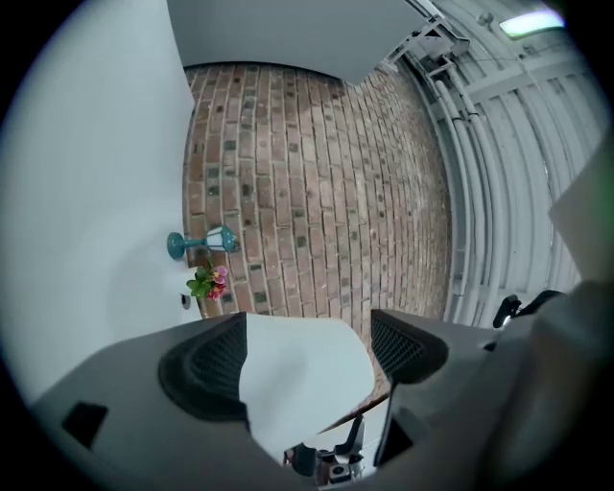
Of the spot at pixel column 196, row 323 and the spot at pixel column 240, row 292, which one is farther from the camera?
The spot at pixel column 240, row 292

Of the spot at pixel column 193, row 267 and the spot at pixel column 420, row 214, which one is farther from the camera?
The spot at pixel column 420, row 214

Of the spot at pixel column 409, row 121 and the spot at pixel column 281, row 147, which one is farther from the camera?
The spot at pixel column 409, row 121

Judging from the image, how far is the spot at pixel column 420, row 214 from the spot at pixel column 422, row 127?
79.5 cm

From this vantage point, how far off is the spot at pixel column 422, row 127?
80.7 cm

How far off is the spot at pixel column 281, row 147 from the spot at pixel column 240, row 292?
54.7 cm

